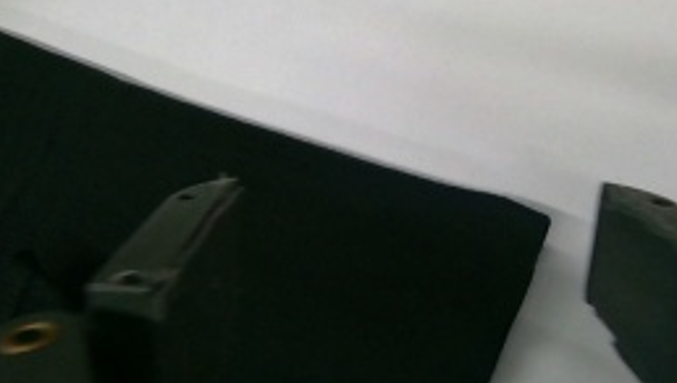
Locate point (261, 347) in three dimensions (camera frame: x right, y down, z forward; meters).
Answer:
(-0.022, 0.044, 0.164)

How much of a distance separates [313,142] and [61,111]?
11.6 centimetres

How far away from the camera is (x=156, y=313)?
0.210 feet

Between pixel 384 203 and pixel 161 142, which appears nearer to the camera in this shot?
pixel 384 203

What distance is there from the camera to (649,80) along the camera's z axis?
159 mm

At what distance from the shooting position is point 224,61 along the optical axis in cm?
22.4

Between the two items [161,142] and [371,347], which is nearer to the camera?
[371,347]

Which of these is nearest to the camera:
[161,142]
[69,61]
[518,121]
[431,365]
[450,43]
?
[431,365]

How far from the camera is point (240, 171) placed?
0.193 m

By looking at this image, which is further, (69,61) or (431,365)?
(69,61)

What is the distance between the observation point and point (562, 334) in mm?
141

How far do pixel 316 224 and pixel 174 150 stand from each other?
6.7cm

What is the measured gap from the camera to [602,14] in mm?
174

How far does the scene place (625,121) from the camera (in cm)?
15.7

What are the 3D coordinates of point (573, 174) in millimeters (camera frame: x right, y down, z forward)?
(65, -5, 156)

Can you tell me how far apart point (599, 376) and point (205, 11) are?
19.8 cm

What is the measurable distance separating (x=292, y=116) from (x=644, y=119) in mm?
111

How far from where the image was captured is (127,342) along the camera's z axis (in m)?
0.065

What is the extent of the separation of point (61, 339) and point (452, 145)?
130 millimetres

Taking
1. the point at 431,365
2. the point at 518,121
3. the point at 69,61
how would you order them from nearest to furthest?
the point at 431,365
the point at 518,121
the point at 69,61

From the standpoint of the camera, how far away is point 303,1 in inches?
8.75

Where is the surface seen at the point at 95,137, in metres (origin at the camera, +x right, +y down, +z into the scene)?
(-0.095, -0.021, 0.225)

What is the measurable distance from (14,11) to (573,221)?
0.285 meters
